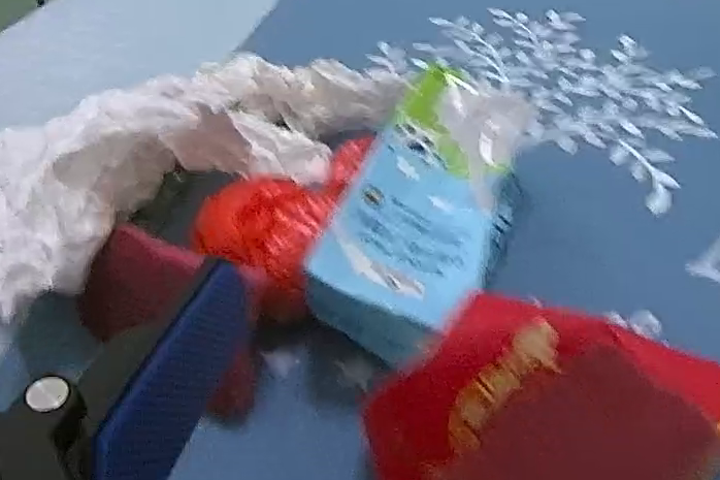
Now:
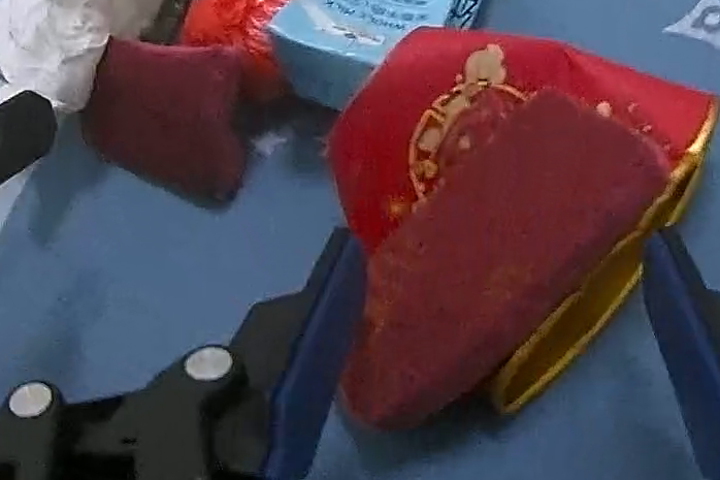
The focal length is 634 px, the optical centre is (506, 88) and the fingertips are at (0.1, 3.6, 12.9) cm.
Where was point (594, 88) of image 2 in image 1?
[642, 372]
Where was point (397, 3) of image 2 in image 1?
[431, 240]
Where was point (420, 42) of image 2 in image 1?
[470, 313]
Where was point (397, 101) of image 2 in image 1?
[444, 373]
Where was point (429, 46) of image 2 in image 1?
[478, 318]
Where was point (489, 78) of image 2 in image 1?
[535, 355]
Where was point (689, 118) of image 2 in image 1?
[719, 396]
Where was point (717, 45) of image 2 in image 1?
out of view
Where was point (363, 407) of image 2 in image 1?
out of view
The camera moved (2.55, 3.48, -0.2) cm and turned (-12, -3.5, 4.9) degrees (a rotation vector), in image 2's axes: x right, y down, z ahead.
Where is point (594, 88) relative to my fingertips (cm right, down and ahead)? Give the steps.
In image 1: (642, 372)
Lens distortion: too large to triangulate
Depth ≈ 15.4 cm
Right of the camera = (x - centre x) * depth / focal length = (594 - 506) * 15.4 / 634 = 2.1 cm
Down from the camera = (y - centre y) * depth / focal length = (88 - 88) * 15.4 / 634 = 0.0 cm
From the fingertips = (right, down, depth) - fingertips = (2.1, 0.0, 15.4) - (0.1, 3.6, 12.9) = (2.0, -3.6, 2.5) cm
Would the fingertips close on that exact spot? no
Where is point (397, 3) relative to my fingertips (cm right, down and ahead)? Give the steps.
In image 1: (431, 240)
Lens distortion: small
Corrected for the turn = (431, 240) rotated by (12, 3.5, -4.9) degrees = (479, 108)
Parallax in y = 108 - 3 = 105 px
Pixels from centre = 108 - 88 = 20 px
Depth = (focal length * move down - pixels from centre * move ahead) / parallax = (634 * 3.48 - 20 * (-0.2)) / 105 = (2206.32 - (-4)) / 105 = 2210.32 / 105 = 21.1 cm
Right of the camera = (x - centre x) * depth / focal length = (397 - 506) * 21.1 / 634 = -3.6 cm
Down from the camera = (y - centre y) * depth / focal length = (3 - 88) * 21.1 / 634 = -2.8 cm
From the fingertips = (right, down, depth) - fingertips = (-3.6, -2.8, 21.1) - (0.1, 3.6, 12.9) = (-3.7, -6.4, 8.2) cm
Would the fingertips close on that exact spot? no
